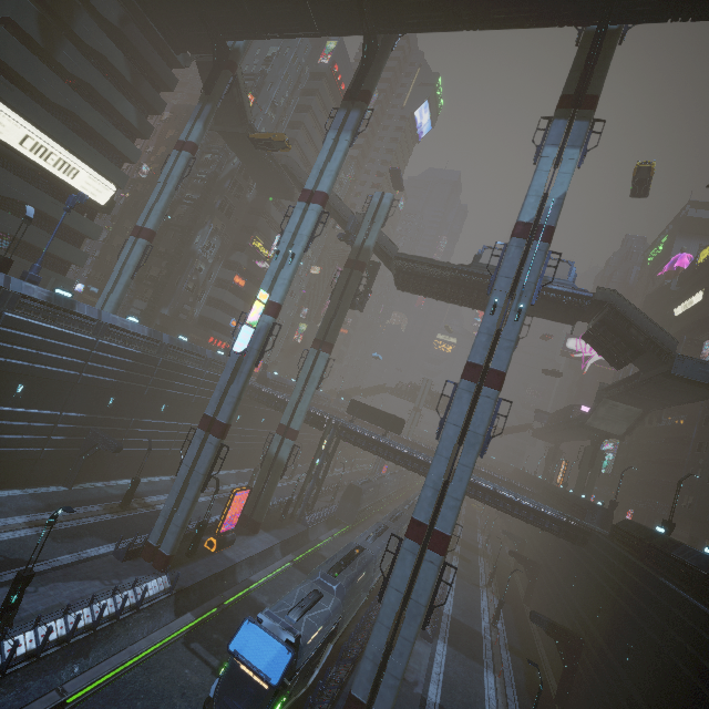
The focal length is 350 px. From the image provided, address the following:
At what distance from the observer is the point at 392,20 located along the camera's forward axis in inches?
1010

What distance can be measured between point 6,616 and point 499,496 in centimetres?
3420

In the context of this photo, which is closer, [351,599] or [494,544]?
[351,599]

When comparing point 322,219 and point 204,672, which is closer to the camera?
point 204,672

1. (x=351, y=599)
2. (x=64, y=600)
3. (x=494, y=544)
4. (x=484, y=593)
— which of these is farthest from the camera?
(x=494, y=544)

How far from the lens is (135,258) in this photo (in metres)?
30.9

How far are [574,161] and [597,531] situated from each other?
1146 inches

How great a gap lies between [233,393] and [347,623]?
16288mm

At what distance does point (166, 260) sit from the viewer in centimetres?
4709

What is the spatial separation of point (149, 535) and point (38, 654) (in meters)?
10.3

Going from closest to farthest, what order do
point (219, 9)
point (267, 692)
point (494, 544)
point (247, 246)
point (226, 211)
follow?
1. point (267, 692)
2. point (219, 9)
3. point (226, 211)
4. point (247, 246)
5. point (494, 544)

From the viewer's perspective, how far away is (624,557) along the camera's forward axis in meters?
24.2

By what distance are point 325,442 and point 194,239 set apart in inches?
1230

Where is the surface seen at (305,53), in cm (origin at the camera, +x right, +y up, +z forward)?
(-727, 4436, 5228)

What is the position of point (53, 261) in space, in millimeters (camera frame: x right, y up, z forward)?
(-29006, 8921, 34188)

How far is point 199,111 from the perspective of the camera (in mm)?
33281

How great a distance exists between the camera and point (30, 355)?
936 inches

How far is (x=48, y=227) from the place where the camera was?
108 feet

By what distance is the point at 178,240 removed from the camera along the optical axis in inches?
1870

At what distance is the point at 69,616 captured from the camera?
54.1ft

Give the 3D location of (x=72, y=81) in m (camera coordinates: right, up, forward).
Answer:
(-25.00, 24.22, 31.44)

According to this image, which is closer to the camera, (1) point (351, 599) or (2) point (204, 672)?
(2) point (204, 672)

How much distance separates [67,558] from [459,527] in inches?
2444
